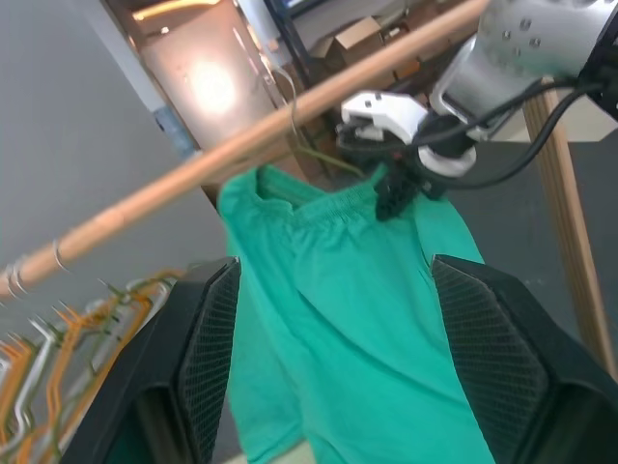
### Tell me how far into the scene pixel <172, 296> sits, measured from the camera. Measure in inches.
3.1 inches.

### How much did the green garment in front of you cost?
I can't tell its price from the photo.

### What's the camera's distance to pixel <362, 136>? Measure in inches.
13.5 inches.

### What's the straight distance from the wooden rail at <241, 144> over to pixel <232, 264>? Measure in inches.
12.9 inches.

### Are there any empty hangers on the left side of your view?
Yes, there are several.

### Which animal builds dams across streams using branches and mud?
Beavers build dams across streams using branches and mud.

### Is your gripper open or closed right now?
My gripper is open, with a wide gap between its two fingers.

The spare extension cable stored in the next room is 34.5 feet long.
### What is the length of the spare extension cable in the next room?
The spare extension cable is 34.5 feet long.

